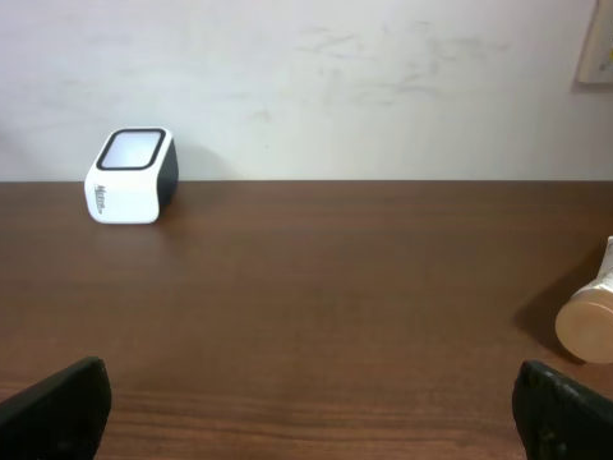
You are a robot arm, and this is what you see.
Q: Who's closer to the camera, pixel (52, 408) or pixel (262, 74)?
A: pixel (52, 408)
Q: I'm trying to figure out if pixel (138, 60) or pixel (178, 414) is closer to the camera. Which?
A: pixel (178, 414)
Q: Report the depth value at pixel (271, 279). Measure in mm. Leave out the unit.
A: 414
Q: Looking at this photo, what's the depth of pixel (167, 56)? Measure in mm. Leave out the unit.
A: 554
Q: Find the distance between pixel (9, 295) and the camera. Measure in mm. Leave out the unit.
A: 400
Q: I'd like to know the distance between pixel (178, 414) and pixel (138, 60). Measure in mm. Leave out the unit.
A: 471
